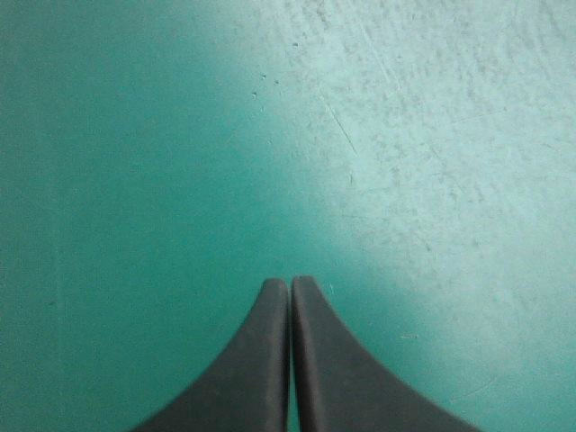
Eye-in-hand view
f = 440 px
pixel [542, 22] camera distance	267 mm
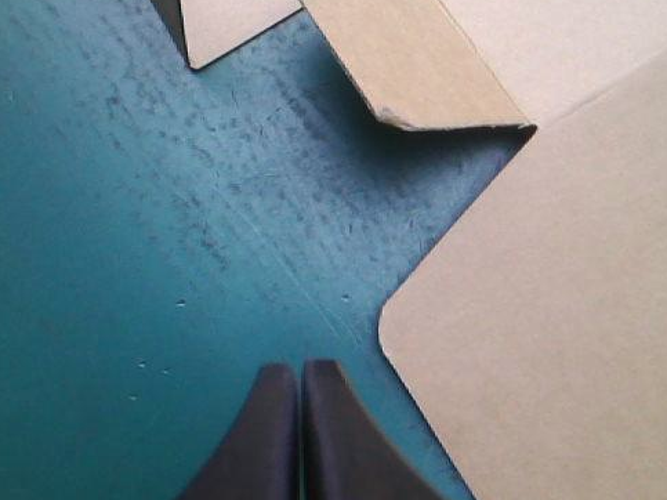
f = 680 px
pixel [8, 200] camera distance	286 mm
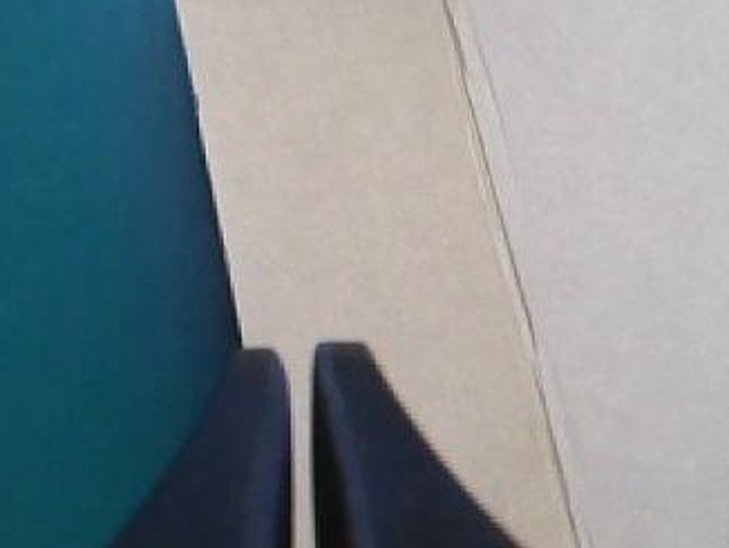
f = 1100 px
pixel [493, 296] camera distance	355 mm
